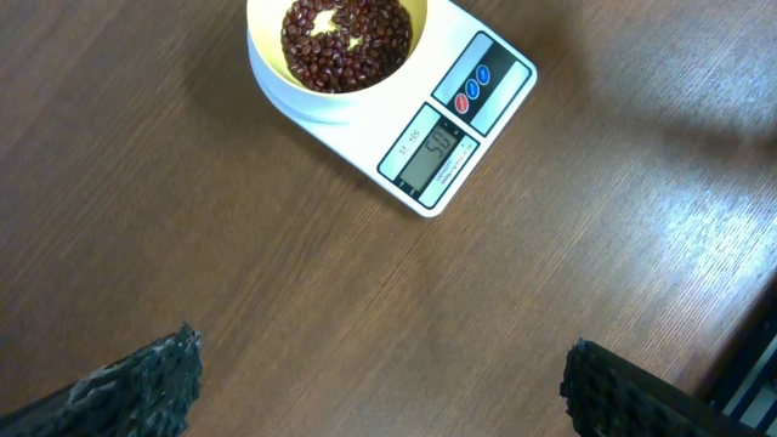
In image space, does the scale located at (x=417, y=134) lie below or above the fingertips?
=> Above
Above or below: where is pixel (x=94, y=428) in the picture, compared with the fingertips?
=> Below
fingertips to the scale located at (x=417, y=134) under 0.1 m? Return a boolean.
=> False
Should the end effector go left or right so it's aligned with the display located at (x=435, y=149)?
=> right
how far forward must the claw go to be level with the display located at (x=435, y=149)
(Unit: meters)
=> 0.234
